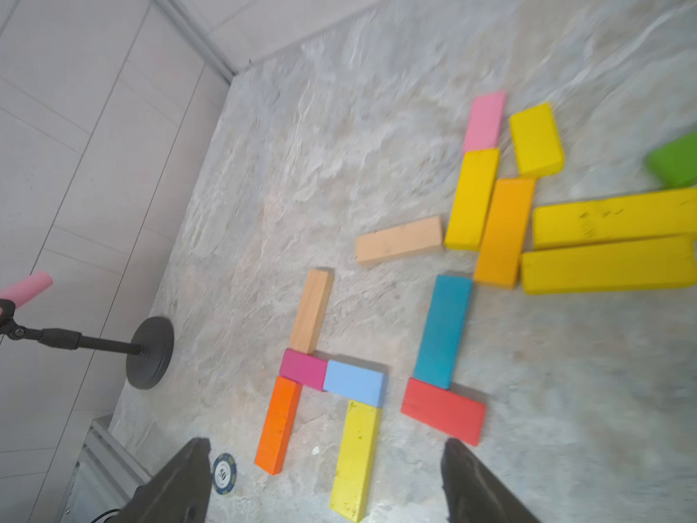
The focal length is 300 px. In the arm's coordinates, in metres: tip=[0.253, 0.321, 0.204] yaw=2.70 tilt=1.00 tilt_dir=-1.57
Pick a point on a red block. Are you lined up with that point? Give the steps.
Red block: at (454, 414)
Where the gripper would land if it went straight down: (449, 430)
Error right in the image ≈ 0.005 m
Error up in the image ≈ 0.010 m
Image right, in the arm's axes = (cos(yaw), sin(yaw)) = (cos(2.70), sin(2.70)) = (-0.904, 0.427)
Image up, in the arm's axes = (-sin(yaw), cos(yaw)) = (-0.427, -0.904)
Move = error right * image right + error up * image up = 0.005 * (-0.904, 0.427) + 0.010 * (-0.427, -0.904) = (-0.009, -0.007) m
New position = tip + move = (0.253, 0.321) + (-0.009, -0.007) = (0.244, 0.314) m
Distance to move = sqrt((-0.009)^2 + (-0.007)^2) = 0.011 m
Lined up (within 0.02 m)? 0.011 < 0.02, so yes
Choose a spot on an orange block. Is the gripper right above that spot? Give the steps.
Orange block: at (498, 262)
Where the gripper would land if it went straight down: (449, 430)
Error right in the image ≈ 0.058 m
Error up in the image ≈ 0.119 m
Image right, in the arm's axes = (cos(yaw), sin(yaw)) = (cos(2.70), sin(2.70)) = (-0.904, 0.427)
Image up, in the arm's axes = (-sin(yaw), cos(yaw)) = (-0.427, -0.904)
Move = error right * image right + error up * image up = 0.058 * (-0.904, 0.427) + 0.119 * (-0.427, -0.904) = (-0.103, -0.083) m
New position = tip + move = (0.253, 0.321) + (-0.103, -0.083) = (0.150, 0.238) m
Distance to move = sqrt((-0.103)^2 + (-0.083)^2) = 0.132 m
Lined up (within 0.02 m)? 0.132 >= 0.02, so no
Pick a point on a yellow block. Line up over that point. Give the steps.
Yellow block: at (645, 263)
Where the gripper would land if it went straight down: (449, 430)
Error right in the image ≈ 0.139 m
Error up in the image ≈ 0.098 m
Image right, in the arm's axes = (cos(yaw), sin(yaw)) = (cos(2.70), sin(2.70)) = (-0.904, 0.427)
Image up, in the arm's axes = (-sin(yaw), cos(yaw)) = (-0.427, -0.904)
Move = error right * image right + error up * image up = 0.139 * (-0.904, 0.427) + 0.098 * (-0.427, -0.904) = (-0.168, -0.029) m
New position = tip + move = (0.253, 0.321) + (-0.168, -0.029) = (0.085, 0.292) m
Distance to move = sqrt((-0.168)^2 + (-0.029)^2) = 0.170 m
Lined up before the move (within 0.02 m)? 0.170 >= 0.02, so no
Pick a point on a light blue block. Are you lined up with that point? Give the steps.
Light blue block: at (451, 295)
Where the gripper would land if it went straight down: (449, 430)
Error right in the image ≈ 0.017 m
Error up in the image ≈ 0.100 m
Image right, in the arm's axes = (cos(yaw), sin(yaw)) = (cos(2.70), sin(2.70)) = (-0.904, 0.427)
Image up, in the arm's axes = (-sin(yaw), cos(yaw)) = (-0.427, -0.904)
Move = error right * image right + error up * image up = 0.017 * (-0.904, 0.427) + 0.100 * (-0.427, -0.904) = (-0.058, -0.083) m
New position = tip + move = (0.253, 0.321) + (-0.058, -0.083) = (0.195, 0.238) m
Distance to move = sqrt((-0.058)^2 + (-0.083)^2) = 0.101 m
Lined up (within 0.02 m)? 0.101 >= 0.02, so no
